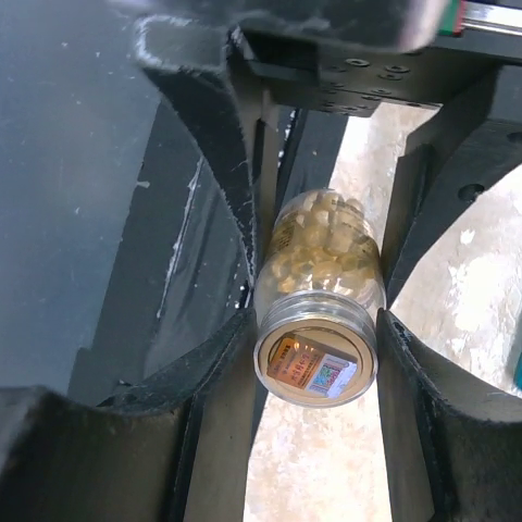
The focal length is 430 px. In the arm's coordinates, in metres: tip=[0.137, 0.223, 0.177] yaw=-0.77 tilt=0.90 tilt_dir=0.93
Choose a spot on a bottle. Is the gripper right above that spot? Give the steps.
Bottle: at (319, 287)
Where the gripper would land: (317, 319)
Offset right in the image ~ 0.002 m
Offset up in the image ~ 0.012 m
Image right, in the arm's axes = (cos(yaw), sin(yaw)) = (cos(-0.77), sin(-0.77)) = (0.718, -0.696)
Image up, in the arm's axes = (-sin(yaw), cos(yaw)) = (0.696, 0.718)
Move = offset right * image right + offset up * image up = 0.002 * (0.718, -0.696) + 0.012 * (0.696, 0.718) = (0.010, 0.007) m
Target = tip + move = (0.137, 0.223) + (0.010, 0.007) = (0.147, 0.230) m
Length of the move = sqrt(0.010**2 + 0.007**2) = 0.012 m
Lined up (within 0.02 m)? 0.012 < 0.02, so yes
